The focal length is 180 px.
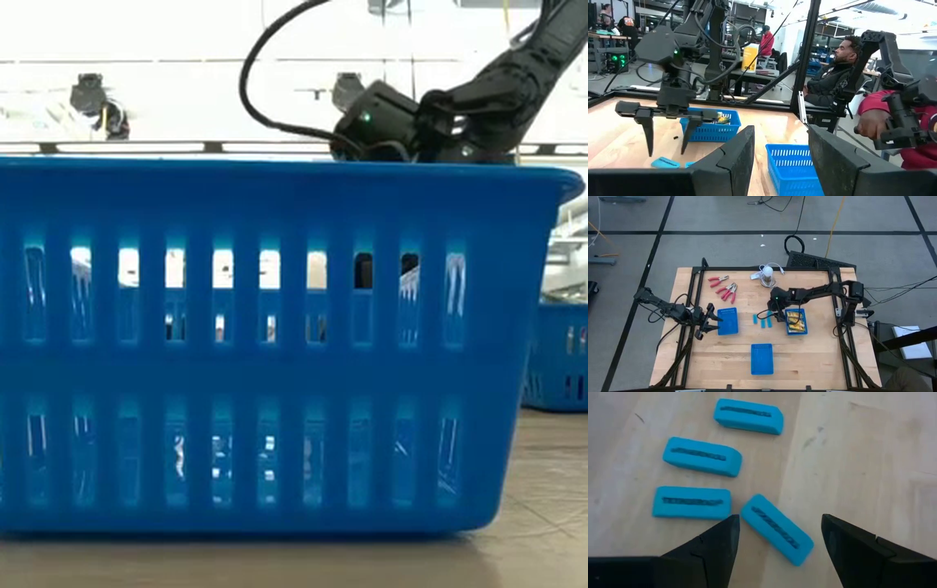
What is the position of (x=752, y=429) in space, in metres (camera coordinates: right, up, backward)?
(-0.009, 0.053, -0.151)

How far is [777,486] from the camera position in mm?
143

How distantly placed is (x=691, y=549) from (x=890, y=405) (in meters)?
0.22

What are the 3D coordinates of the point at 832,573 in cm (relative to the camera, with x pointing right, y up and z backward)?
(5.0, -6.0, -12.7)

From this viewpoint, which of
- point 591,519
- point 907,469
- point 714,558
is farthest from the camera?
point 907,469

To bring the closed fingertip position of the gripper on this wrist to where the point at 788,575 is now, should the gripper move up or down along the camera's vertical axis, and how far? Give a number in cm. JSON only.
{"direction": "down", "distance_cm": 4.1}

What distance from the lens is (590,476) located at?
0.443 feet

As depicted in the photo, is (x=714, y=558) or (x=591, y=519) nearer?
(x=714, y=558)

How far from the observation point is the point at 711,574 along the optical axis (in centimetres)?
6.6

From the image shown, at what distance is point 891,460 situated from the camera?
156mm

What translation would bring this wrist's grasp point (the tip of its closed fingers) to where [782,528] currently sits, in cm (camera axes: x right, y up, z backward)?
(0.3, -0.7, -1.3)

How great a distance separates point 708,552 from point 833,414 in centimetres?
16.5

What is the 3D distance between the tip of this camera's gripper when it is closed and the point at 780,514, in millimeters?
16

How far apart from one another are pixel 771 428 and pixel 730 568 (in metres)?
0.11

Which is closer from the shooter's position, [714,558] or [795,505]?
[714,558]

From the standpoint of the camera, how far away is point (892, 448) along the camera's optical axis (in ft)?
0.52

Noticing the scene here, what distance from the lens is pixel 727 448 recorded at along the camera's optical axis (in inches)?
5.45

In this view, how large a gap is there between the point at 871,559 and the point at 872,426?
0.15 m

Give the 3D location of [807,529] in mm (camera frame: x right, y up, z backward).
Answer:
(34, -29, -134)

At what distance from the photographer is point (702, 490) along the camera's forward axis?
127 mm

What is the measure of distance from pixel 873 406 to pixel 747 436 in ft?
0.42

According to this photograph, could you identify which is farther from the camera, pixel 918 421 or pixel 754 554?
pixel 918 421

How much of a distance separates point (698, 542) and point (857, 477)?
136mm

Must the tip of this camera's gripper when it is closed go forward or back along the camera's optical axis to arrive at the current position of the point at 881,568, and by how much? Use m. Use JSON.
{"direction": "back", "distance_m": 0.049}

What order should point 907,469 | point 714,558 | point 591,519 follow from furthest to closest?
point 907,469 → point 591,519 → point 714,558

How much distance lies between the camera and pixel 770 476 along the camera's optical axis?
14.5cm

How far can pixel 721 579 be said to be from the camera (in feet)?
0.25
